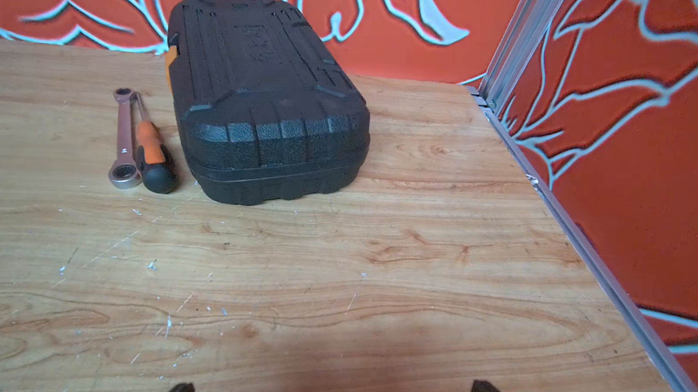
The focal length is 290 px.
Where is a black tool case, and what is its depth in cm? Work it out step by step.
Location: (263, 102)
Endpoints: (175, 110), (349, 79)
Size in the image = √((349 − 175)² + (110 − 79)²) = 177 px
Actual size ≈ 13.3 cm
Distance from the camera = focal length × actual size / size in the image = 290 × 13.3 / 177 = 21.8 cm
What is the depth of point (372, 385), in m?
0.167
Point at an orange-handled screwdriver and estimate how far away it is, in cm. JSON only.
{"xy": [151, 150], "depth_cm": 22.2}
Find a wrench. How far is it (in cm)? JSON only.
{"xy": [124, 137], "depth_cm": 25.6}
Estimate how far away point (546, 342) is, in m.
0.198
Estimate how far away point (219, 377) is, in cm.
15.9
